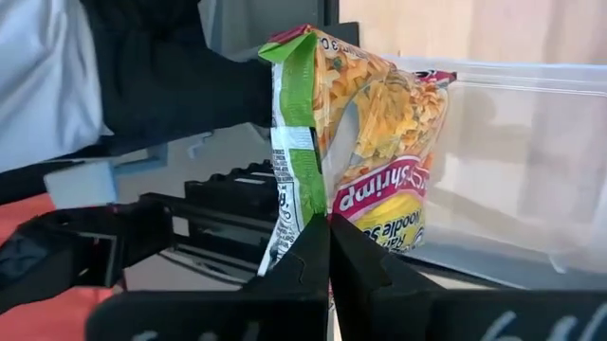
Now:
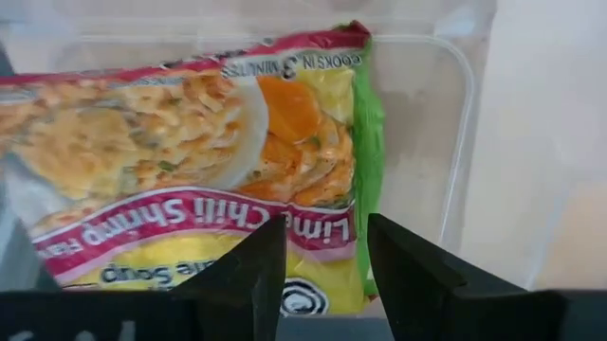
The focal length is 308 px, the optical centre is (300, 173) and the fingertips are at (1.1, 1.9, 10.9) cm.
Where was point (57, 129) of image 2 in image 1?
[382, 89]
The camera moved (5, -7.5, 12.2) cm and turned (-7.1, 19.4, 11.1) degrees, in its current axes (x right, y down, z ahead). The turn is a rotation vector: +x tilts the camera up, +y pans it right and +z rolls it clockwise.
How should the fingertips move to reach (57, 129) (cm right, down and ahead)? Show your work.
Same point in image 1: (382, 89)
Lens distortion: small
Corrected for the turn = (382, 89) rotated by (7.1, -19.4, -11.1) degrees = (256, 44)
Parallax in x = 256 - 57 = 199 px
Pixels from centre = 256 - 300 = -44 px
Depth = (focal length · move right - pixels from centre · move ahead) / parallax = (308 · 5 - (-44) · 12.2) / 199 = (1540 - (-536.8)) / 199 = 2076.8 / 199 = 10.4 cm
Right of the camera = (x - centre x) · depth / focal length = (57 - 300) · 10.4 / 308 = -8.2 cm
Down from the camera = (y - centre y) · depth / focal length = (129 - 173) · 10.4 / 308 = -1.5 cm
Offset = (right, down, depth) - fingertips = (-8.2, -1.5, 10.4) - (1.1, 1.9, 10.9) = (-9.3, -3.4, -0.5) cm
Between the fingers? no
